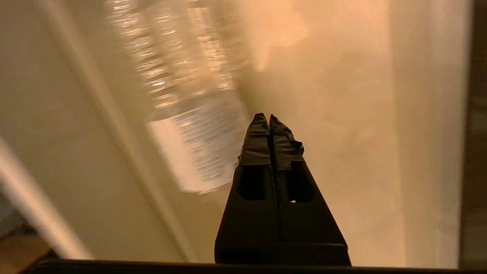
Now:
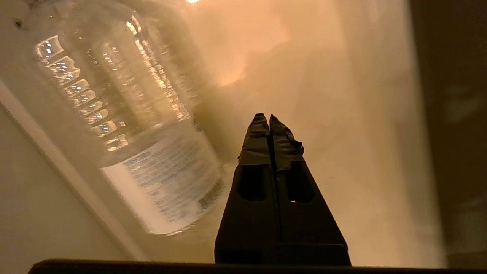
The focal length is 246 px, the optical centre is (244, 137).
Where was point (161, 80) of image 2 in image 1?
[207, 50]
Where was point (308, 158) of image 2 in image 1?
[334, 145]
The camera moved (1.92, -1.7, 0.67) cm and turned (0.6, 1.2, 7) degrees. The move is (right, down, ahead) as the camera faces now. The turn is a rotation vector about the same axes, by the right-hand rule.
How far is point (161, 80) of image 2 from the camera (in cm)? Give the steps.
In image 1: (207, 50)
Lens distortion: small
Corrected for the turn = (207, 50) rotated by (-0.6, -1.2, -7) degrees = (192, 58)
Parallax in x = 192 - 161 = 31 px
Pixels from centre = 192 - 244 = -52 px
Depth = (focal length · move right - pixels from centre · move ahead) / parallax = (246 · 1.92 - (-52) · 0.67) / 31 = (472.32 - (-34.84)) / 31 = 507.16 / 31 = 16.4 cm
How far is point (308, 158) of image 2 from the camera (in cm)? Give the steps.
In image 1: (334, 145)
Lens distortion: small
Corrected for the turn = (334, 145) rotated by (-0.6, -1.2, -7) degrees = (329, 137)
Parallax in x = 329 - 308 = 21 px
Pixels from centre = 329 - 244 = 85 px
Depth = (focal length · move right - pixels from centre · move ahead) / parallax = (246 · 1.92 - 85 · 0.67) / 21 = (472.32 - 56.95) / 21 = 415.37 / 21 = 19.8 cm
